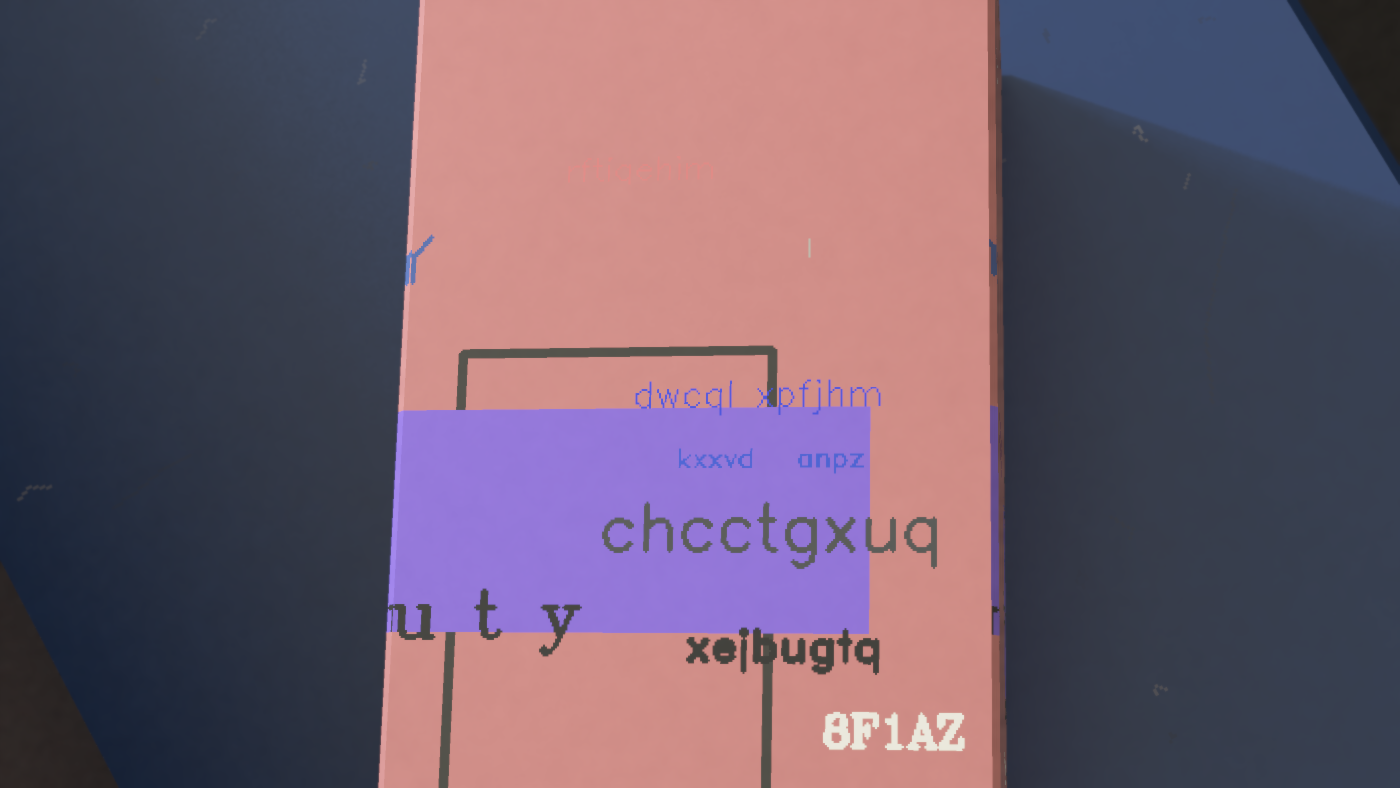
What's the range from the camera to the spot at pixel 487,76? Answer in centimetres. Answer: 25.9
At what distance from the camera does the spot at pixel 753,15 appear? Answer in centimetres. Answer: 25.6
Estimate the real-world distance between the spot at pixel 1023,208 and the spot at pixel 847,227. Answer in centimetres. Answer: 8.4
